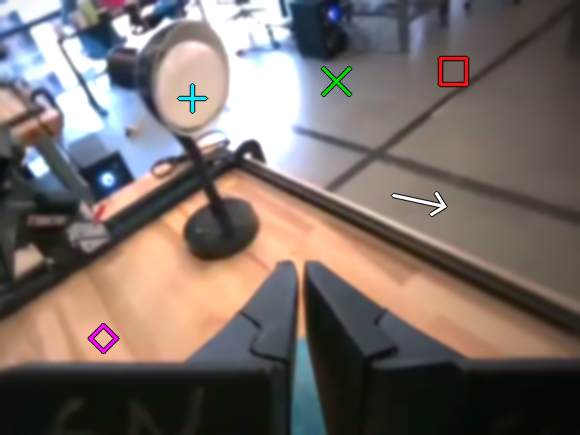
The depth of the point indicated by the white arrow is 6.4 feet.
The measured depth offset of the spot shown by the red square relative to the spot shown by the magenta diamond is 8.1 feet.
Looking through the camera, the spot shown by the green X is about 11.1 feet away.
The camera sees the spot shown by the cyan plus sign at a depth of 1.5 feet.
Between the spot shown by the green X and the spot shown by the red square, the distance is 3.0 feet.
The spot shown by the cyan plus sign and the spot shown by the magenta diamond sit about 1.2 feet from each other.
